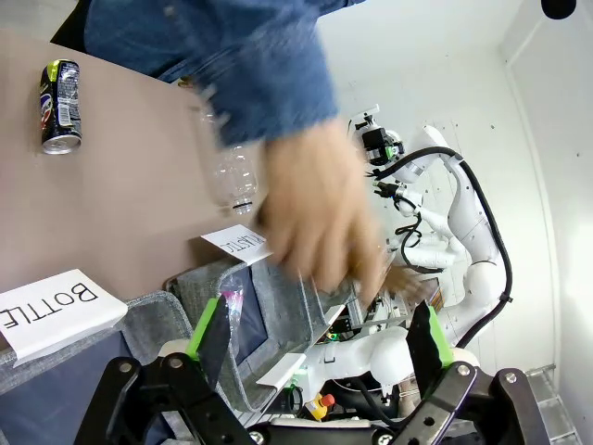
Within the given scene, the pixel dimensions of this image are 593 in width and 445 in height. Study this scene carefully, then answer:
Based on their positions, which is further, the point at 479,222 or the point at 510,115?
the point at 510,115

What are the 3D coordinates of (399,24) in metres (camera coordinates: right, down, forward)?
(0.932, -1.827, 2.551)

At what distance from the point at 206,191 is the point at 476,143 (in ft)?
10.602

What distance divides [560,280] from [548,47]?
230.1 centimetres

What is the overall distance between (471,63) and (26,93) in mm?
3784

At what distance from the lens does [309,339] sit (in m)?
0.688

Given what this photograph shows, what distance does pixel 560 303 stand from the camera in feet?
8.987

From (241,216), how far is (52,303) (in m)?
0.492

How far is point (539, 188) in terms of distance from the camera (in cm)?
280.5

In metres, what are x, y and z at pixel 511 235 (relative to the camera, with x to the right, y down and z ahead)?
(2.207, 0.088, 2.957)

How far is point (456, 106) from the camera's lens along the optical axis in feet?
10.045

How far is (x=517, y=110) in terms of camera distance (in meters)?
2.827

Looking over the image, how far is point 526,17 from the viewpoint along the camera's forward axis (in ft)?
6.966

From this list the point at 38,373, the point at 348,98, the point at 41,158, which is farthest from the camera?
the point at 348,98

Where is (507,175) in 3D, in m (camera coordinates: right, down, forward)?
(2.150, -0.527, 2.938)

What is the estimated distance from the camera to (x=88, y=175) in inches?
15.05

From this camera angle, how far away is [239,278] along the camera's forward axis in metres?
0.648

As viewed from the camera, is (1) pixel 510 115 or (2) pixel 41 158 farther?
(1) pixel 510 115

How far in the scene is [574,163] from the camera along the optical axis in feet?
7.245

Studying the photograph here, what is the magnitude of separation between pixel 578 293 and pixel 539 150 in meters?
1.478

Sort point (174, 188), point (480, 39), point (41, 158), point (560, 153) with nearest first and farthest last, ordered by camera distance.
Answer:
point (41, 158), point (174, 188), point (560, 153), point (480, 39)

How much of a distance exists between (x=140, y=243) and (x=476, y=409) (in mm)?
459

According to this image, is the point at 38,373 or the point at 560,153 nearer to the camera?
the point at 38,373
